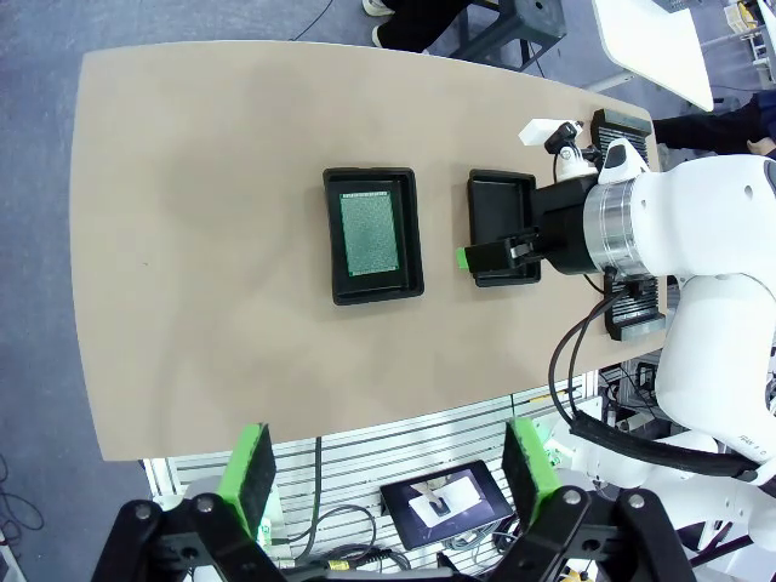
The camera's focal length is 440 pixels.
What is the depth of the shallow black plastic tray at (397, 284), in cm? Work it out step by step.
Actual span: about 12.7 cm
Opposite edges: (332, 237), (419, 231)
Span in pixels = sqrt((419 - 332)^2 + (237 - 231)^2) = 87 px
Depth = focal length * actual span / span in pixels = 440 * 12.7 / 87 = 64.2 cm
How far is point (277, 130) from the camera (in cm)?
57.4
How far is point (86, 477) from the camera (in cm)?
120.0
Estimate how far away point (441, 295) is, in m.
0.690
